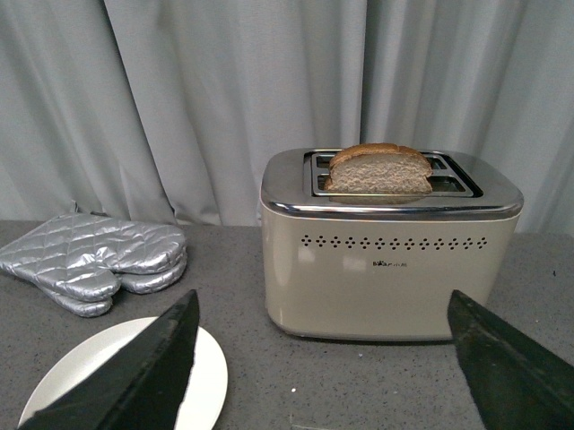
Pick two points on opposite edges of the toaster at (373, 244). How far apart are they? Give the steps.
Real span: about 23.6 cm
Endpoints: (263, 243), (506, 247)
Apparent span = sqrt((506 - 263)^2 + (247 - 243)^2) = 243 px
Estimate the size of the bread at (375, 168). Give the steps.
Real span: about 9.3 cm
Endpoints: (329, 168), (430, 168)
Apparent span = 430 - 329 = 101 px
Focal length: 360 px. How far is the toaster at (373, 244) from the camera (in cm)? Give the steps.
Distance from the camera = focal length * real span / apparent span = 360 * 23.6 / 243 = 35.0 cm
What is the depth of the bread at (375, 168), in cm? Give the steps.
Distance from the camera = focal length * real span / apparent span = 360 * 9.3 / 101 = 33.1 cm
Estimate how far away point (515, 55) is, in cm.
52.2
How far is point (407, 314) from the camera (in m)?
0.38
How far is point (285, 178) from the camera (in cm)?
36.7
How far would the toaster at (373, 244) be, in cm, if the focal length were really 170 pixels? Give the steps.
Distance from the camera = focal length * real span / apparent span = 170 * 23.6 / 243 = 16.5 cm
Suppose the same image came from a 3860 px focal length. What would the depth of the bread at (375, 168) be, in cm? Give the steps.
Distance from the camera = focal length * real span / apparent span = 3860 * 9.3 / 101 = 355.4 cm
